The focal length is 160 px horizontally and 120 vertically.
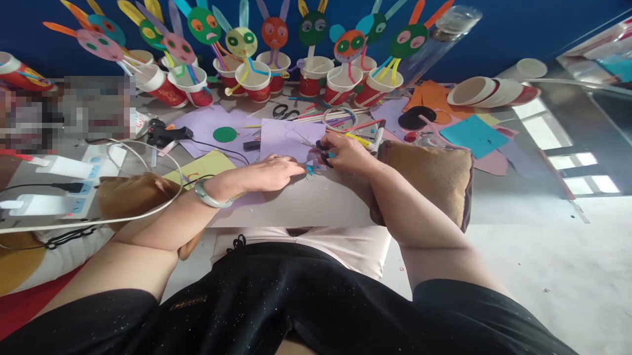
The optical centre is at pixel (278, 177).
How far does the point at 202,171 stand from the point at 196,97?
0.219 m

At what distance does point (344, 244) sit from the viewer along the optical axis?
1.434 feet

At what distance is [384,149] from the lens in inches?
13.72

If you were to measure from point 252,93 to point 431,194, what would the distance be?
0.461m

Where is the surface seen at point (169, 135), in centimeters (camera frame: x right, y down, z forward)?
(-24.0, -12.2, 34.6)

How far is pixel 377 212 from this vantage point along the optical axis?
0.308 metres

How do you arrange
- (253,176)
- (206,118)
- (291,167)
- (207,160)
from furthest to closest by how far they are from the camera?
(206,118), (207,160), (291,167), (253,176)

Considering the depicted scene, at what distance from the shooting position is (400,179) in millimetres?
262

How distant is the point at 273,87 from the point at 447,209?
503mm

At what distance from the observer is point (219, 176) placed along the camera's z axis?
229mm

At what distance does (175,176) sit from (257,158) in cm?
18.1

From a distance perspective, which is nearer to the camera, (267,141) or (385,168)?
(385,168)

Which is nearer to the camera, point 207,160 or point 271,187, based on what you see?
point 271,187

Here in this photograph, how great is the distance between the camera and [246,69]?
0.317m

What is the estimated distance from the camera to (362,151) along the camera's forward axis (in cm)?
27.5

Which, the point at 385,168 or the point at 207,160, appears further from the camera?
the point at 207,160

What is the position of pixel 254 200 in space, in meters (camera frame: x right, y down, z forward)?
(-0.047, 0.062, 0.314)

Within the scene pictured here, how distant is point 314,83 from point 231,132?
24.2 cm

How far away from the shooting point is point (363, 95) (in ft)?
1.260

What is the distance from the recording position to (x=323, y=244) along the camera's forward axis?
0.427 meters

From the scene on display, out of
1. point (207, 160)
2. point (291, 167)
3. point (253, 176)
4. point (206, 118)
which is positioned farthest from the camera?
point (206, 118)

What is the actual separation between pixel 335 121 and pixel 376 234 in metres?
0.444

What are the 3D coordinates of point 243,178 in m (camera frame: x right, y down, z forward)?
(-0.049, 0.003, 0.222)
